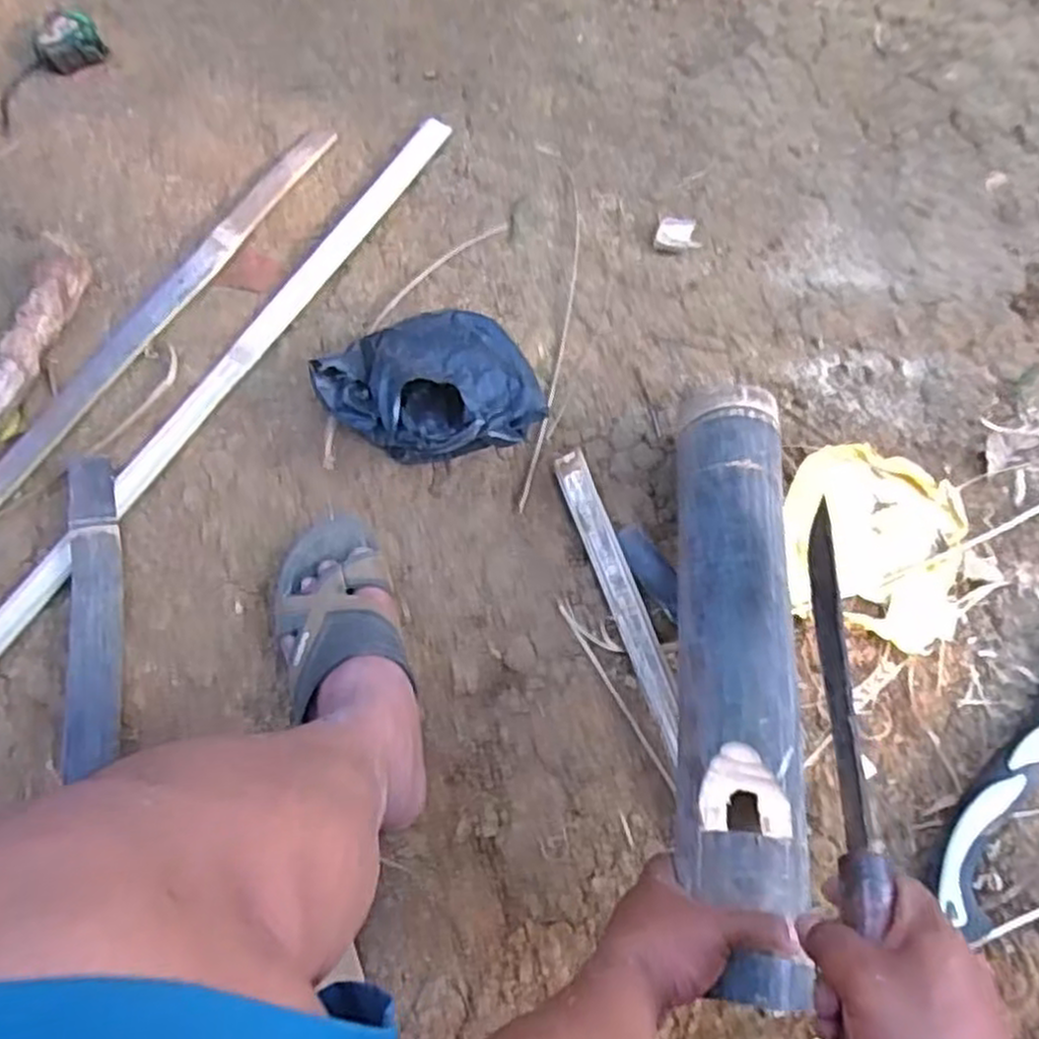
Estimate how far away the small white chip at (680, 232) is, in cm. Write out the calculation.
Edge pixels: (653, 244), (701, 244)
True size: about 5.3 cm
Apparent size = 701 - 653 = 48 px
Focal length: about 790 px
Distance from the camera = focal length * true size / apparent size = 790 * 5.3 / 48 = 87.2 cm
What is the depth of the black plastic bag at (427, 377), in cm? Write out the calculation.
Edge pixels: (327, 412), (529, 364)
True size: about 19.7 cm
Apparent size = sqrt((529 - 327)^2 + (412 - 364)^2) = 208 px
Distance from the camera = focal length * true size / apparent size = 790 * 19.7 / 208 = 74.8 cm
